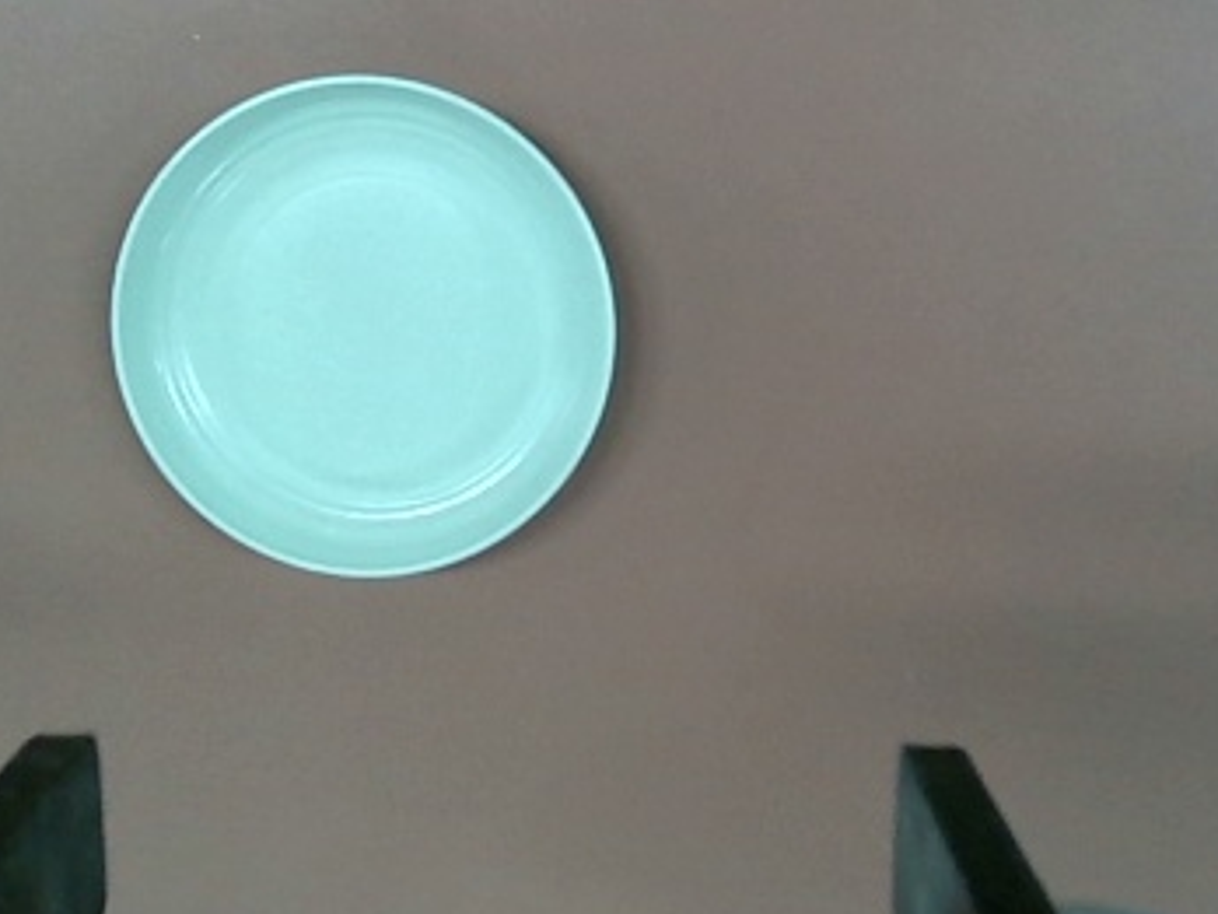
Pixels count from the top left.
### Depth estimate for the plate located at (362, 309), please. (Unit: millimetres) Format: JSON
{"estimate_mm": 551}

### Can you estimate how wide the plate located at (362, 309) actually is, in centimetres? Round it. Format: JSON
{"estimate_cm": 20}

